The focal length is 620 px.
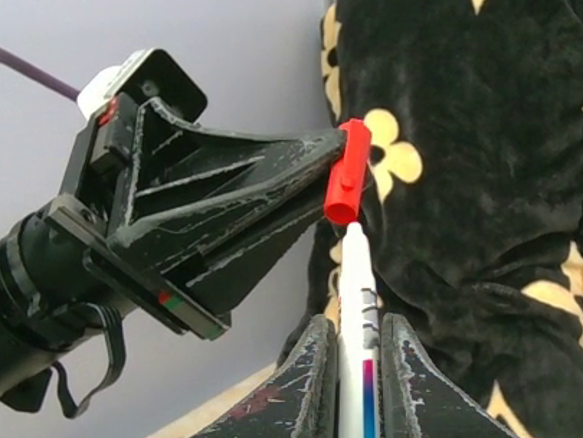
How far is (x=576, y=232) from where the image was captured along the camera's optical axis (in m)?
0.598

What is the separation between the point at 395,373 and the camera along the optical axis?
3.93 inches

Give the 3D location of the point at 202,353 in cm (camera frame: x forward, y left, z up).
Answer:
(83.8, 11.4, -17.8)

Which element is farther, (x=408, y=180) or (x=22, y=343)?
(x=408, y=180)

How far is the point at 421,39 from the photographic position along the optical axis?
62.9cm

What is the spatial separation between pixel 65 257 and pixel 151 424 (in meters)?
0.599

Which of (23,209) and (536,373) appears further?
(23,209)

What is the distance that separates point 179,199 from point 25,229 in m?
0.070

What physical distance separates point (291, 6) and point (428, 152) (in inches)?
13.80

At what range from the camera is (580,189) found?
596 mm

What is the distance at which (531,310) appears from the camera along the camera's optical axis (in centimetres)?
54.9

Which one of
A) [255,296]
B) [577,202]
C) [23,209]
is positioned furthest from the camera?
[255,296]

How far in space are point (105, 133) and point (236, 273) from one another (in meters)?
0.086

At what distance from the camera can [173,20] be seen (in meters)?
0.734

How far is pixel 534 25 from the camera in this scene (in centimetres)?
59.1

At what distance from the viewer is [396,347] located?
4.38 inches

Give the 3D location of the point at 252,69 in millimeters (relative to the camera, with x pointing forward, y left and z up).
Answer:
(817, 46, 189)

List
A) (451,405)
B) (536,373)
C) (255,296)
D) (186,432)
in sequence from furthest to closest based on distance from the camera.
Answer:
(255,296) > (186,432) > (536,373) > (451,405)

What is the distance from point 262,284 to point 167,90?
57.8 centimetres

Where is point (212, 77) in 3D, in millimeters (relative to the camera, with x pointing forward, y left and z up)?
(777, 92, 170)

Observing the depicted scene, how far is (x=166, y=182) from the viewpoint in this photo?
10.24 inches

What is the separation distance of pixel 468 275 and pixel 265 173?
38.4cm
